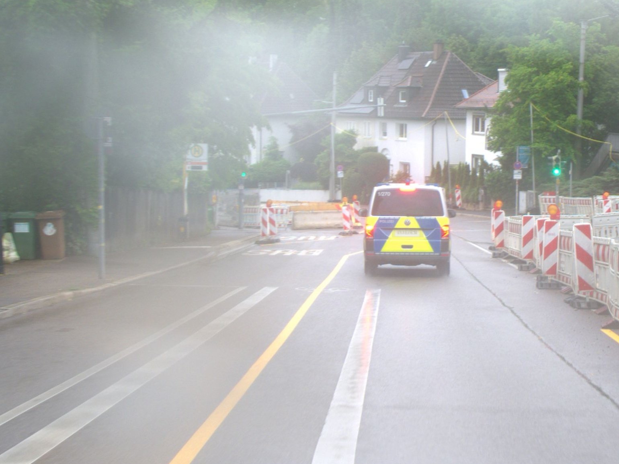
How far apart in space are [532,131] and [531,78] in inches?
127

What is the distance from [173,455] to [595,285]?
13552 mm

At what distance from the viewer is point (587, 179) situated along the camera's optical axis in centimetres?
7279

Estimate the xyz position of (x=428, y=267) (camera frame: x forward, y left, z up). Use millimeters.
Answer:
(28353, -2449, -732)

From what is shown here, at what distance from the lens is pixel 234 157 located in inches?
2078

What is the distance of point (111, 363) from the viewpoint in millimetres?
13200

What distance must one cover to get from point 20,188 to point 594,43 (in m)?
45.7

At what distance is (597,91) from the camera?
71.2 m

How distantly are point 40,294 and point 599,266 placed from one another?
27.9 feet

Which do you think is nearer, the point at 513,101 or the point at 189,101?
the point at 189,101

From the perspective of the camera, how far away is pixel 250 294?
2325cm

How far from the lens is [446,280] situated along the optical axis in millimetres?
27824

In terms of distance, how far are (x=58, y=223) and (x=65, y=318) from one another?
42.0 feet

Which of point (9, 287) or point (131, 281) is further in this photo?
point (131, 281)

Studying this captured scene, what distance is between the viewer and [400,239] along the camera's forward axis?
93.2ft

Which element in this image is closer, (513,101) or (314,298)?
(314,298)

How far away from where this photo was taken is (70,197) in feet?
105

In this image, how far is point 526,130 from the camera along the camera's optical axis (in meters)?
71.5

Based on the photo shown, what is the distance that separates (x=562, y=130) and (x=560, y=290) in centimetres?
4797

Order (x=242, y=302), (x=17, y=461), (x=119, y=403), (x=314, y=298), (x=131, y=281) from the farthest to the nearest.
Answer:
(x=131, y=281), (x=314, y=298), (x=242, y=302), (x=119, y=403), (x=17, y=461)

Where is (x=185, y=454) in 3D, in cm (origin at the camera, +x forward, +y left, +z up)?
(860, 77, -138)

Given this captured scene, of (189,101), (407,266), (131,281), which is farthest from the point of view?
(189,101)

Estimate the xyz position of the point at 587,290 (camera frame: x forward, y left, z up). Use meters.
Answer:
(22.23, -4.49, -0.94)
